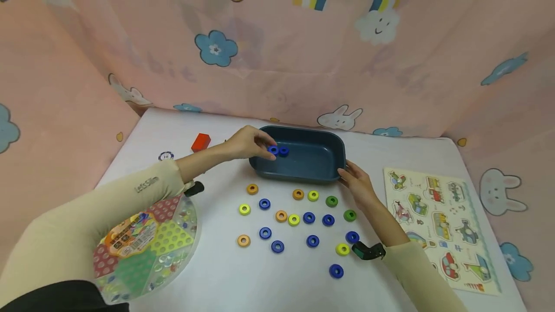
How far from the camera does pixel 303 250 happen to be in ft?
1.514

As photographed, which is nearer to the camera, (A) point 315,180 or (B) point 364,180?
(B) point 364,180

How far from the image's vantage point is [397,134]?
63.2 cm

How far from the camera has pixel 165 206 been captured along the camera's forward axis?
490 mm

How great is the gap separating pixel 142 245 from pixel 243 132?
34.6 centimetres

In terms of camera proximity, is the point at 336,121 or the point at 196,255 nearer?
the point at 196,255

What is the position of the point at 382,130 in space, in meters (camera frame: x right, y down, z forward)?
(0.328, -0.089, 0.633)

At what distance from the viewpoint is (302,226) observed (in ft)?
1.613

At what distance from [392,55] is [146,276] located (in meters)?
0.720

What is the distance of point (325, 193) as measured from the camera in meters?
0.540

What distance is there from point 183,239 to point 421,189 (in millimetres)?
618

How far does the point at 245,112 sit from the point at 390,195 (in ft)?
1.586

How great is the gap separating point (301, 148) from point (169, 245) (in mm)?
417

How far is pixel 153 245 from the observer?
0.440 metres

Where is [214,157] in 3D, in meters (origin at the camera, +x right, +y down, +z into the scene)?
(-0.109, 0.002, 0.360)

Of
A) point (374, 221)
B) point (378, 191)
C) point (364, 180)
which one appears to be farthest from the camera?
point (378, 191)

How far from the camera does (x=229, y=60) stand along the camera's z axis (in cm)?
44.8

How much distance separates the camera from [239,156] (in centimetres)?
38.7

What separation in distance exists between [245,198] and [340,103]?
37.1 cm

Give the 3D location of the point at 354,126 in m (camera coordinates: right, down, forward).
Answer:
(0.242, -0.102, 0.632)

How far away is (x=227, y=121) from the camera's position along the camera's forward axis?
0.669 meters

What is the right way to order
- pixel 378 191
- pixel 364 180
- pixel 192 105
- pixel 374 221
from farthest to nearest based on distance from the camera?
pixel 192 105 > pixel 378 191 > pixel 364 180 > pixel 374 221
